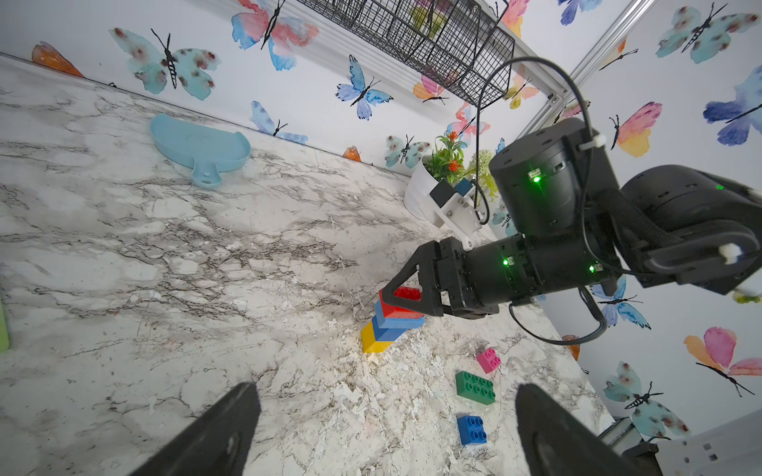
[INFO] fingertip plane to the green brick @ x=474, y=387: 22 cm
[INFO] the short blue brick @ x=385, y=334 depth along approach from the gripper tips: 19 cm
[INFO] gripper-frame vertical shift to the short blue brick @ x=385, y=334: 17 cm down
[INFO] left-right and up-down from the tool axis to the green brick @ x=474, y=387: 15 cm right and 30 cm down
